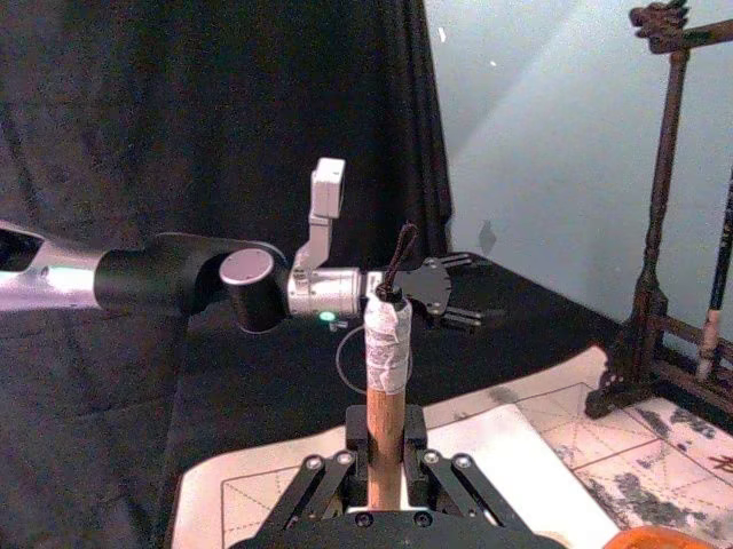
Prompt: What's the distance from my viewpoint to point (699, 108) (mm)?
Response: roughly 469 mm

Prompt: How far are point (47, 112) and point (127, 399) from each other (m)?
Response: roughly 0.570 m

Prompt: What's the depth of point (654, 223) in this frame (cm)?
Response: roughly 39.5 cm

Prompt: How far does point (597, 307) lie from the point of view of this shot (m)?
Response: roughly 0.670 m

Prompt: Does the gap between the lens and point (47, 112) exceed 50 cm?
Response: yes

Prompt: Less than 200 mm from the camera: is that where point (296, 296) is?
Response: no

